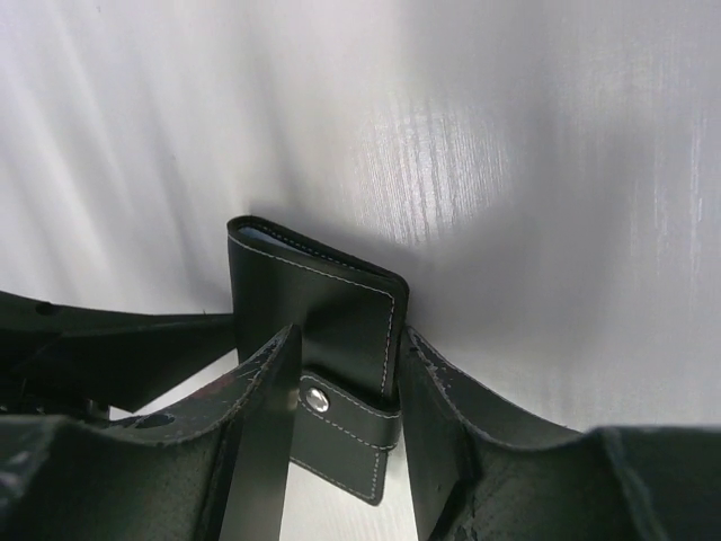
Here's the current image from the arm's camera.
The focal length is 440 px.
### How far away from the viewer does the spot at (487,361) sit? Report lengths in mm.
135

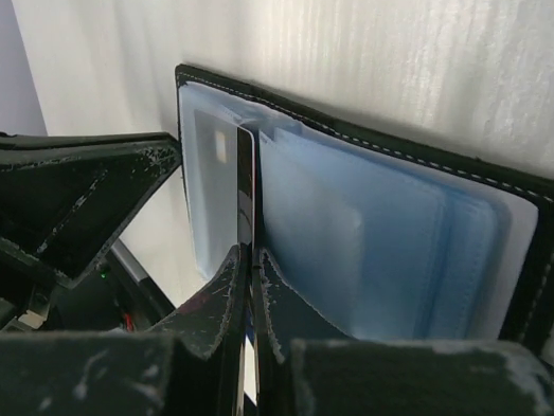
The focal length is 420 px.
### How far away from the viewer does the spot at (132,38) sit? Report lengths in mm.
218

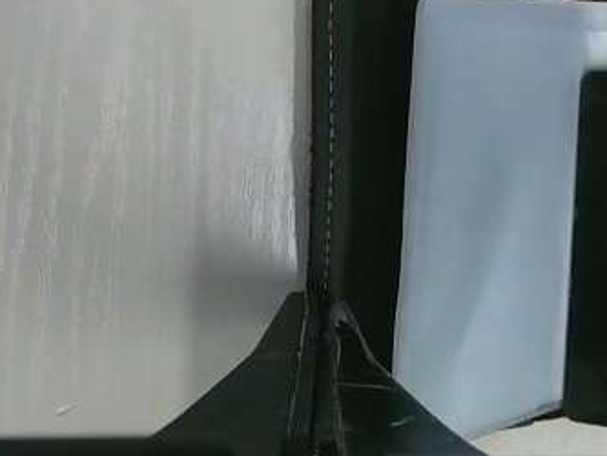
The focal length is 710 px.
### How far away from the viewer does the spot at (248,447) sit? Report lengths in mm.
75

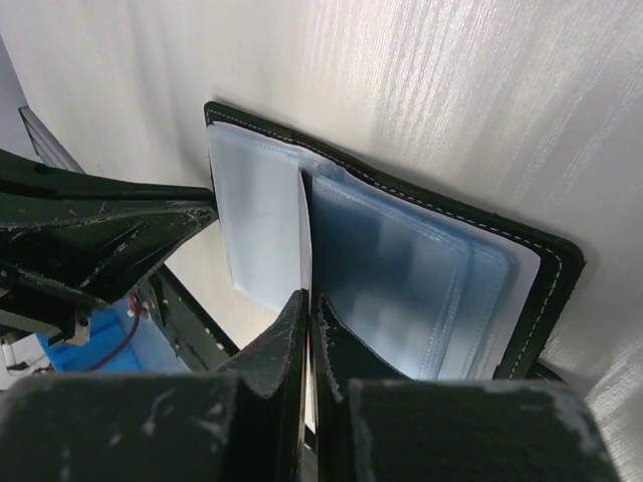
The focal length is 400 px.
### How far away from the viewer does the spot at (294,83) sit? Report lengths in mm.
136

